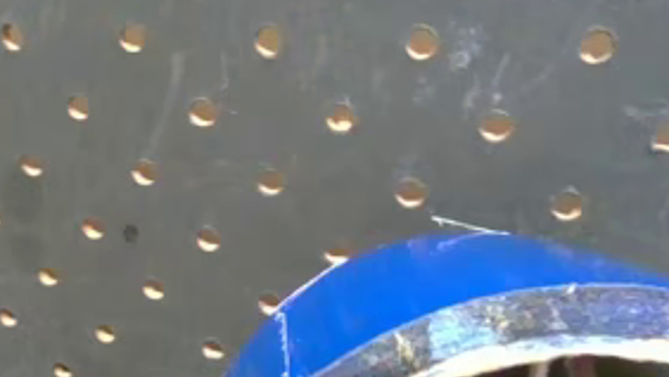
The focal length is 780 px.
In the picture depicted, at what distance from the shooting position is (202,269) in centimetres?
16.0

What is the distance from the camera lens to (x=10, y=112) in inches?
6.20

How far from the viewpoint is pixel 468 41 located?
13.4 cm

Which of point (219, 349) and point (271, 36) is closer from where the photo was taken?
point (271, 36)

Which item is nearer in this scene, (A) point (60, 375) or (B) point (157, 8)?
(B) point (157, 8)

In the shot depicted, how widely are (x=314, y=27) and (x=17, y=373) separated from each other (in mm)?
113

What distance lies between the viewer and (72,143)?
0.157m

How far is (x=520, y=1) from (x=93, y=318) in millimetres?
109

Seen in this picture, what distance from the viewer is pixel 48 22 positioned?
0.150 metres

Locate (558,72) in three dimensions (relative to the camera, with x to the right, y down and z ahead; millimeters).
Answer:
(34, -18, 133)

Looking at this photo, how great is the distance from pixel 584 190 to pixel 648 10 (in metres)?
0.029

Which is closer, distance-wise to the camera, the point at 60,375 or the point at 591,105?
the point at 591,105

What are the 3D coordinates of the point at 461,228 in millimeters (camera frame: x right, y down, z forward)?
(22, 8, 145)

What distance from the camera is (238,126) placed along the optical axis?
0.148 meters

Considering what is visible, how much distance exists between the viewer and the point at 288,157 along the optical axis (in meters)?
0.147

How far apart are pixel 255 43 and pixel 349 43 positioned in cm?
1.7

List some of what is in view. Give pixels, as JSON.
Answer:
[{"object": "blue tape roll", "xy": [463, 337]}]

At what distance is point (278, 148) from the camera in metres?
0.147
